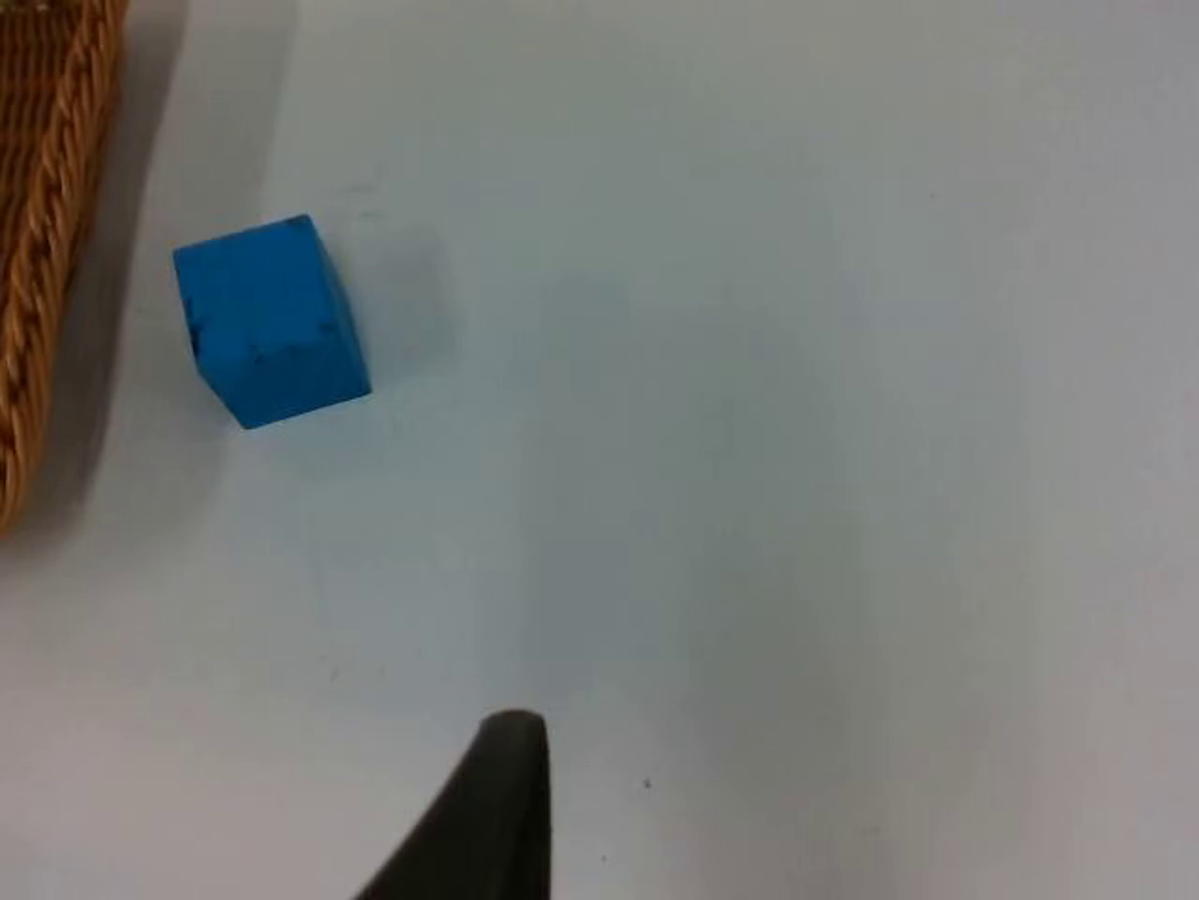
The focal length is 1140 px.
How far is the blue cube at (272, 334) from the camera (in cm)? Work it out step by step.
Physical size ≈ 6.7 cm
Endpoints: (244, 231), (294, 415)
Size in the image = √((294 − 244)² + (415 − 231)²) = 191 px
Depth = focal length × physical size ÷ size in the image = 1140 × 6.7 ÷ 191 = 40.0 cm
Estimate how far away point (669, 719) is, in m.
0.380
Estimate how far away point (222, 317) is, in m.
0.388
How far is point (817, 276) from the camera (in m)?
0.443
